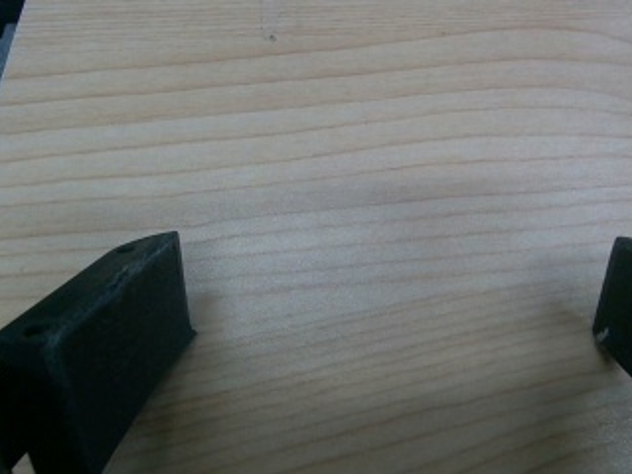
> Is it the spot at column 273, row 196 or the spot at column 386, row 38 that's farther from the camera? Return JSON.
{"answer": "spot at column 386, row 38"}
> Camera distance of the spot at column 297, row 194 (mm)? Return JSON.
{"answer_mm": 112}
> What depth would a depth sensor at the camera report for the spot at column 245, row 342 (mm)? Return JSON.
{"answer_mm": 96}
